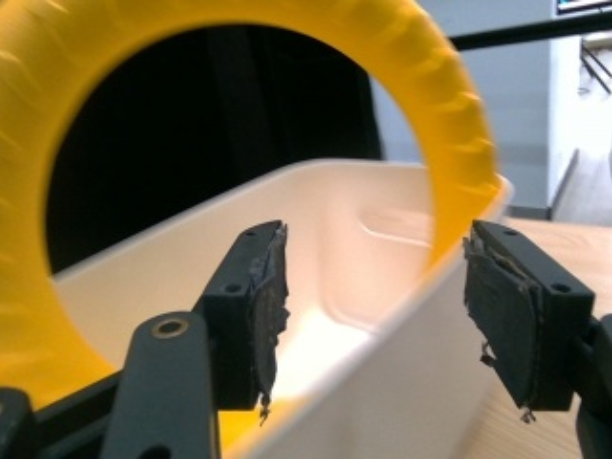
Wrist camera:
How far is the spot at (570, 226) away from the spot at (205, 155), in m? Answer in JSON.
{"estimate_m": 1.24}
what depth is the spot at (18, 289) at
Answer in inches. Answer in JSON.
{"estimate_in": 7}
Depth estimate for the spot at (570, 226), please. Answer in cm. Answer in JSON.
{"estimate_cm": 45}
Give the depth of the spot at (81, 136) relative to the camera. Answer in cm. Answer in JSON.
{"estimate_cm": 118}
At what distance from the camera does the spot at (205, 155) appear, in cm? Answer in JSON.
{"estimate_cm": 147}
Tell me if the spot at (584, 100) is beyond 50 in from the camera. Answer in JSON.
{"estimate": true}
